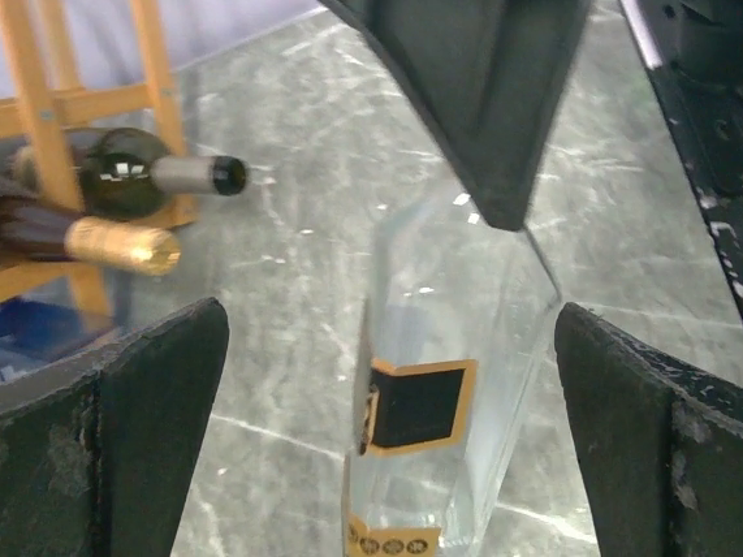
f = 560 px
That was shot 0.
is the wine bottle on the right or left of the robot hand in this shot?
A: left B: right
A

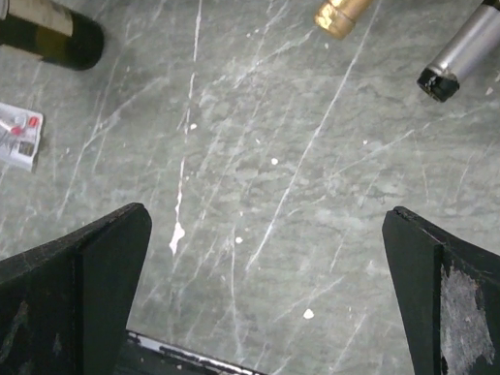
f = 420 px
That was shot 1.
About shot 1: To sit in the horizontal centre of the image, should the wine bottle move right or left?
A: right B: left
B

